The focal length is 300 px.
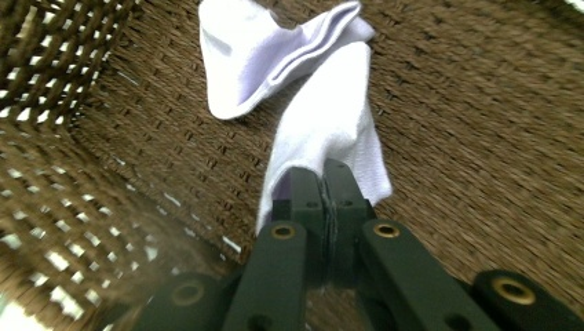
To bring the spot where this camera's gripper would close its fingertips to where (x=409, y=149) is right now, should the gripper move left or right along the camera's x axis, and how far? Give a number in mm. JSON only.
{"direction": "right", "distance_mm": 68}

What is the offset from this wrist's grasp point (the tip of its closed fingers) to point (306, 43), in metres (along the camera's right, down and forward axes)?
(0.000, -0.074, 0.054)

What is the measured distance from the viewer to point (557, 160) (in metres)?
0.180

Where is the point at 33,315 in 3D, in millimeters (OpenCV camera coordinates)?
(-88, 51, 101)

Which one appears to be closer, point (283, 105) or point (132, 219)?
point (132, 219)

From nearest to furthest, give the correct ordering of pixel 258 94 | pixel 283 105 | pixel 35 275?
pixel 35 275, pixel 258 94, pixel 283 105

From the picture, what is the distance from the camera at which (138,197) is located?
0.668ft

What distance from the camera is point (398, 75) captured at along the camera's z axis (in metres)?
0.195

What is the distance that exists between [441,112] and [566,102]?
72 millimetres

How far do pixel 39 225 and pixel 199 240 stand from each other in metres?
0.092

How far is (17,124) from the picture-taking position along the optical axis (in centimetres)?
18.5

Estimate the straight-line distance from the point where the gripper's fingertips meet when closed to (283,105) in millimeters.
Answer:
103

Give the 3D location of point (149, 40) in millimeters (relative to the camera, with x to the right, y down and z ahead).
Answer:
(-105, -91, 220)

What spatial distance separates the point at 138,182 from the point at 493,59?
253 millimetres

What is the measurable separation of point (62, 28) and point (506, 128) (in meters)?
0.276

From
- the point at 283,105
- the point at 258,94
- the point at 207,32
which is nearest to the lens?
the point at 258,94

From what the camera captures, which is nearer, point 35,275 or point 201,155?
point 35,275

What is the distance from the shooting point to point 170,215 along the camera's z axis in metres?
0.214

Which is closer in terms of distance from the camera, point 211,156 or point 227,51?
point 227,51

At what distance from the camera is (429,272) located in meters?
0.057

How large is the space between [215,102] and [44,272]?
12.6 centimetres

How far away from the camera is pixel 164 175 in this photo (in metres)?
0.214

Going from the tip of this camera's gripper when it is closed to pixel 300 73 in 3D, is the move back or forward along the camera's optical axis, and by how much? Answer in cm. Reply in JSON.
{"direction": "forward", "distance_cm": 5.4}

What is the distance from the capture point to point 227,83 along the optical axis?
0.632 feet

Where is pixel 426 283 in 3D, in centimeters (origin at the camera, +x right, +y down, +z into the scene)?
(2.4, 2.2, 5.4)

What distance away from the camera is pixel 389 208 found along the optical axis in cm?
19.4

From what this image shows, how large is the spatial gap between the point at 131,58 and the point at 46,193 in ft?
0.384
